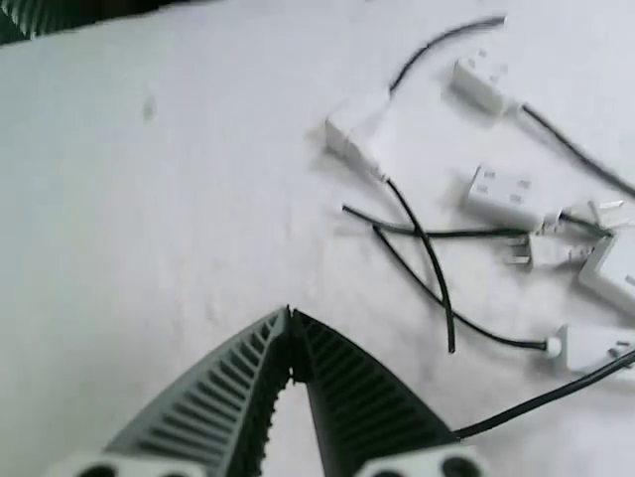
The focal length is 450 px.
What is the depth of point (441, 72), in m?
0.36
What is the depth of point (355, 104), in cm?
32.3
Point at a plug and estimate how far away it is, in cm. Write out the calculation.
Position in the image: (580, 350)
Edges: (591, 326), (591, 371)
Size in the image = 371 − 326 = 45 px
Real size ≈ 2.4 cm
Depth = focal length × real size ÷ size in the image = 450 × 2.4 ÷ 45 = 24.0 cm
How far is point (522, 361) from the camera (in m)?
0.26
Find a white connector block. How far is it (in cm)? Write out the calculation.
Position in the image: (477, 75)
Edges: (458, 60), (504, 93)
Size in the image = √((504 − 458)² + (93 − 60)²) = 57 px
Real size ≈ 4.2 cm
Depth = focal length × real size ÷ size in the image = 450 × 4.2 ÷ 57 = 33.2 cm
